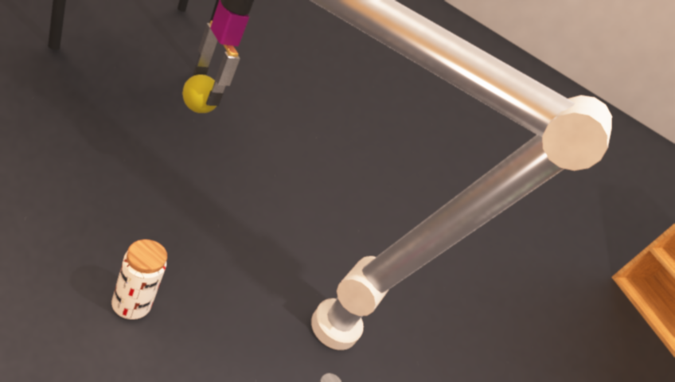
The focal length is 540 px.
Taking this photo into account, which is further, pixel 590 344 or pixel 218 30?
pixel 590 344

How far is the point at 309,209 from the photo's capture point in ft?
4.43

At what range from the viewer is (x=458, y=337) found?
1.25 m

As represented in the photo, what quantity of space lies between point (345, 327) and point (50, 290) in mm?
535

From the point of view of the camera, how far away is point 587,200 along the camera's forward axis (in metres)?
2.10

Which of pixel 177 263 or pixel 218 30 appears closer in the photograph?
pixel 218 30

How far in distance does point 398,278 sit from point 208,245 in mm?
422

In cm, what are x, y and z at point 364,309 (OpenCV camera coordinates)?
(5.1, 21.8, 99.1)

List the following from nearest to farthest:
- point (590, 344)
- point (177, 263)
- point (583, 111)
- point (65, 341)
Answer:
point (583, 111), point (65, 341), point (177, 263), point (590, 344)

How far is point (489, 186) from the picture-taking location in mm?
799

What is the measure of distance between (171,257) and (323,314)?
324 millimetres

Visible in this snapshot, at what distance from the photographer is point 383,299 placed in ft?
4.04

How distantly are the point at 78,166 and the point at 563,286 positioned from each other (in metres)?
1.34

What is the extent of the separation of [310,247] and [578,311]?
2.703ft

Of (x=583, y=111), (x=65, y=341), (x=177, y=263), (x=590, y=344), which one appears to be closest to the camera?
(x=583, y=111)

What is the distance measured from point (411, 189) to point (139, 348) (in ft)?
3.10

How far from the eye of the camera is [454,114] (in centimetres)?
214.8

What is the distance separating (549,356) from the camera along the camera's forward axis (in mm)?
1336

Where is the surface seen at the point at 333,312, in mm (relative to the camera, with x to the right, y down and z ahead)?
(-7, 240, 1058)

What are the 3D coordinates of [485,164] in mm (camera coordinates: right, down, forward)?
(537, -97, 1949)

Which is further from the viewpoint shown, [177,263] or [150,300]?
[177,263]

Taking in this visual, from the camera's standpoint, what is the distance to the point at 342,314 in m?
1.04

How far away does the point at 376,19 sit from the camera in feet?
2.54
